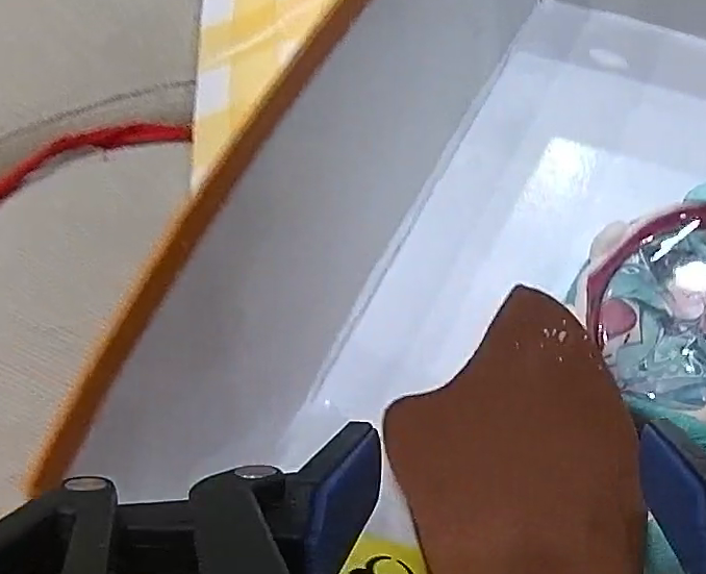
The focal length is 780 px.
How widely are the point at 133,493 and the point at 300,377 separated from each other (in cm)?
8.3

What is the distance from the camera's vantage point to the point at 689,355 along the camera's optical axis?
229mm

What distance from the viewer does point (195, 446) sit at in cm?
22.9

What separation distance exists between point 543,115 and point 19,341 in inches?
10.13

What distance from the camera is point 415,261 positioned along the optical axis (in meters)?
0.297

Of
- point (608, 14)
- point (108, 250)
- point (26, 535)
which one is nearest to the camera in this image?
point (26, 535)

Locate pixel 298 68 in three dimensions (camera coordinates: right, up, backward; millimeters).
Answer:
(-17, 60, -212)

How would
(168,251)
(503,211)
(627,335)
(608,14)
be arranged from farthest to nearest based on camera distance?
(608,14)
(503,211)
(627,335)
(168,251)

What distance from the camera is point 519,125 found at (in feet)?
1.021

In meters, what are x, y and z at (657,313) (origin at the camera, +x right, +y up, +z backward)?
(0.098, -0.009, -0.239)

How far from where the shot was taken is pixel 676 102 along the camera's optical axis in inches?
11.54

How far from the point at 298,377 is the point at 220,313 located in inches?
2.38

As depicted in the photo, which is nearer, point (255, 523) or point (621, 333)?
point (255, 523)

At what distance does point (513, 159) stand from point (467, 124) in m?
0.026

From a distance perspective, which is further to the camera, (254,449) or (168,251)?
(254,449)

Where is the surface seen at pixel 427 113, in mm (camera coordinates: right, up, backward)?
(27, 65, -284)

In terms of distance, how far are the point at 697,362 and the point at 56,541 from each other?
0.201 metres

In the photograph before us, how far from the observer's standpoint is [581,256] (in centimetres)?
27.9

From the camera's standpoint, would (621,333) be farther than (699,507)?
Yes

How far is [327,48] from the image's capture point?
8.62 inches

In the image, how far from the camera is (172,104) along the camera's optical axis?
1.310 ft

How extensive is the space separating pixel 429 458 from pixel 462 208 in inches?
4.16

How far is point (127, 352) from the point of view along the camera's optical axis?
19.3cm
